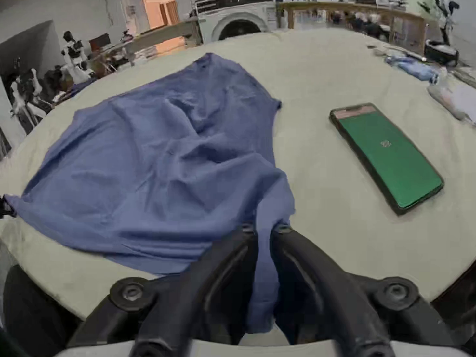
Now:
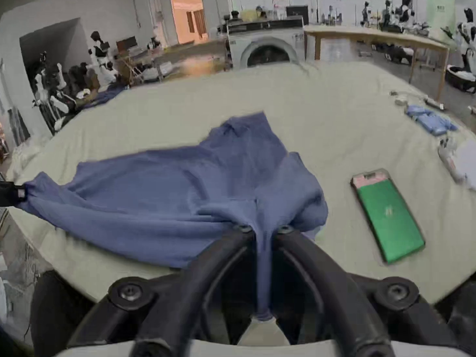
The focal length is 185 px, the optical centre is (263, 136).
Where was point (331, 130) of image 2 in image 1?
[304, 75]
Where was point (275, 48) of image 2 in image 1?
[246, 23]
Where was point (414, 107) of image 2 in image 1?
[394, 56]
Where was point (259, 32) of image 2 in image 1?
[229, 7]
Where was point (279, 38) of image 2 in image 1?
[250, 12]
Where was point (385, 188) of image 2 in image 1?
[376, 120]
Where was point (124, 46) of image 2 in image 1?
[98, 45]
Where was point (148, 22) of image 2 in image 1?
[120, 17]
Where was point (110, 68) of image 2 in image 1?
[84, 68]
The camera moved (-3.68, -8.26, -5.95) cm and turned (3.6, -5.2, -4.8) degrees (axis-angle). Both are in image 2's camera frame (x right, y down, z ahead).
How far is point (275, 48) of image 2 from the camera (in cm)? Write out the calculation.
Same point in image 1: (246, 23)
Lens distortion: too large to triangulate
Depth ≈ 135.5 cm
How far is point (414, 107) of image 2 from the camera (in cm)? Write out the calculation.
Same point in image 1: (394, 56)
Lens distortion: too large to triangulate
Depth ≈ 47.6 cm
